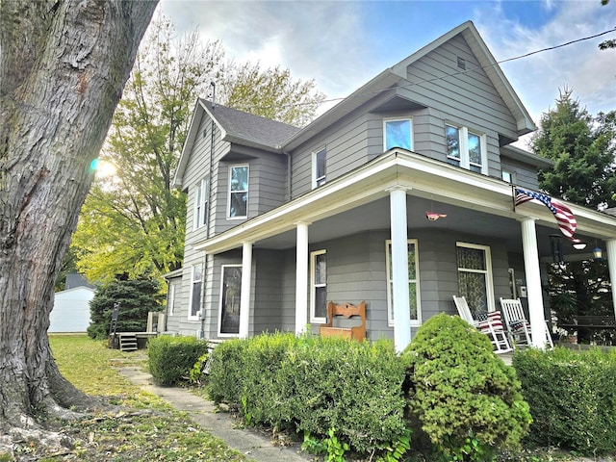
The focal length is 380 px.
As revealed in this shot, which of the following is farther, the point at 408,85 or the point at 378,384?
the point at 408,85

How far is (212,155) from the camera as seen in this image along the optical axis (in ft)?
38.6

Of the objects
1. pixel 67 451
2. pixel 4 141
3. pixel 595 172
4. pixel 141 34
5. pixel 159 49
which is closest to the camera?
pixel 67 451

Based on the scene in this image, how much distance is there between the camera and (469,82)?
349 inches

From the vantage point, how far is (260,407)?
14.5 feet

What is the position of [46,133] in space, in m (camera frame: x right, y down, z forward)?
(-2.65, -0.99, 3.88)

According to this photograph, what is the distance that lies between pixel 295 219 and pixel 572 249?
7.54m

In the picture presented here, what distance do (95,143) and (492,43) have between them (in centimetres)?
969

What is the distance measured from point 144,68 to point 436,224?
1708 centimetres

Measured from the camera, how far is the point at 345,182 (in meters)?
5.60

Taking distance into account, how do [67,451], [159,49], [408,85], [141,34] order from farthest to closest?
[159,49] → [408,85] → [141,34] → [67,451]

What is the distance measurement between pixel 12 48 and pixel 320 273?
23.3 feet

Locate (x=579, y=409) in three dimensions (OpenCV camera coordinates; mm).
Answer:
(2718, 1784, 3820)

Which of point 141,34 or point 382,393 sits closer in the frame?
point 382,393

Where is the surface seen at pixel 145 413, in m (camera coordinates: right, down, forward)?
(-1.98, 2.22, 4.66)

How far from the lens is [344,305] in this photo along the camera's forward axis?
8406mm

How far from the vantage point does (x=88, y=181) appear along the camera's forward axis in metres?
4.21

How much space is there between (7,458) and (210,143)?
33.5ft

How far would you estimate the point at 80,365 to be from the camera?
32.5 feet

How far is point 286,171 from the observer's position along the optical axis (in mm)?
11102

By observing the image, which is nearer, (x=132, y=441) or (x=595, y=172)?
(x=132, y=441)

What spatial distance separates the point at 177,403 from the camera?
19.6ft

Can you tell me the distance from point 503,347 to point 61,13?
29.5 ft
